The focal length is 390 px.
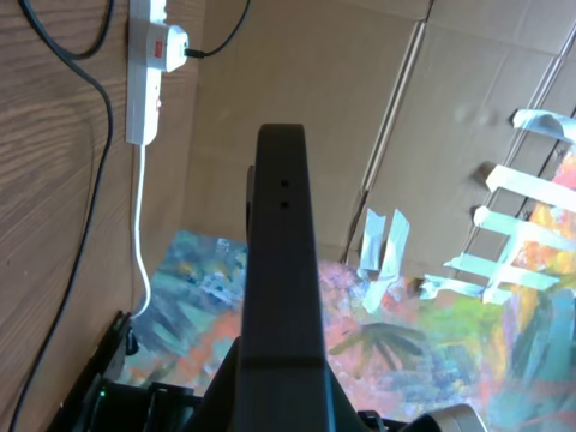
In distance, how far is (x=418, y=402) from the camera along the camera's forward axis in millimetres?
1314

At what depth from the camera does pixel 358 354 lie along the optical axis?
1215 millimetres

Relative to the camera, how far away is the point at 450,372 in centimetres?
124.9

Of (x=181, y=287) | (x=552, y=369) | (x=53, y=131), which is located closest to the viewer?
(x=53, y=131)

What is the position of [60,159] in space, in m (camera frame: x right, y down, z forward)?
(-0.205, -0.051, 0.346)

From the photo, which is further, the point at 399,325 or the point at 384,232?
the point at 399,325

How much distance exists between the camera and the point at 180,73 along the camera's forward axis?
69.3cm

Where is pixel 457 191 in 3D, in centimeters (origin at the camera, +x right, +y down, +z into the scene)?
(41.7, -6.0, 96.2)

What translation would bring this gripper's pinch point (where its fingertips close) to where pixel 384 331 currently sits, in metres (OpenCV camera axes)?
(0.292, 0.314, 1.078)

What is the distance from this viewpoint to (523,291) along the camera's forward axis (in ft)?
3.611

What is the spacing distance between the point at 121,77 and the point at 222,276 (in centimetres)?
70.8

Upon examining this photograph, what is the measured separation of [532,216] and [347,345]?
624 millimetres

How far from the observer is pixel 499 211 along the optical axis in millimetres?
986

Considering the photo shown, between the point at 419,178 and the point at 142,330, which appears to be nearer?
the point at 419,178

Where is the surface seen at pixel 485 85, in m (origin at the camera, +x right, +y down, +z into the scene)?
(0.430, -0.284, 0.852)

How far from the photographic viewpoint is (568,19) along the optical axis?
0.795 meters

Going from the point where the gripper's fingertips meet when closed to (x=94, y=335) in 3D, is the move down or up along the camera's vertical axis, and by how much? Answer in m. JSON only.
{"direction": "down", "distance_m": 0.129}

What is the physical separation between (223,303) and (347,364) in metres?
0.448

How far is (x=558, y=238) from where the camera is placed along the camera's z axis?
1.022m

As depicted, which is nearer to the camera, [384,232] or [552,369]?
[384,232]

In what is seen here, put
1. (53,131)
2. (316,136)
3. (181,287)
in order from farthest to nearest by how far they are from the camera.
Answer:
(181,287) > (316,136) > (53,131)

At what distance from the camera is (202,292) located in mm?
1096

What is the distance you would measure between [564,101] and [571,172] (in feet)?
0.589

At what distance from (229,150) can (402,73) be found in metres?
0.421

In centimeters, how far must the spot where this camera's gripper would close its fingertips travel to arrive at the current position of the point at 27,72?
29.4

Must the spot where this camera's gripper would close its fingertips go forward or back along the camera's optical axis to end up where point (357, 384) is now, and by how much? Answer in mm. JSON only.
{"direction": "back", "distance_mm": 28}

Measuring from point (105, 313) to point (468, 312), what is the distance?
994 millimetres
